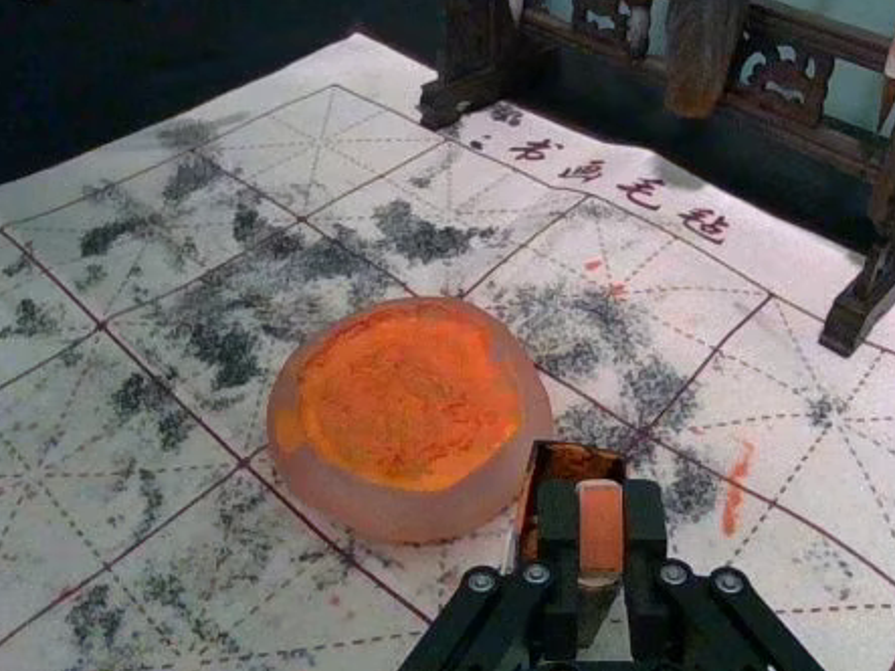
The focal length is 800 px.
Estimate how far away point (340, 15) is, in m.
0.549
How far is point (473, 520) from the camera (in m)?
0.236
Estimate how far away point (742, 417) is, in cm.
27.7
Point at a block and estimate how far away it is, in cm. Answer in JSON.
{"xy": [601, 528], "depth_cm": 14.9}
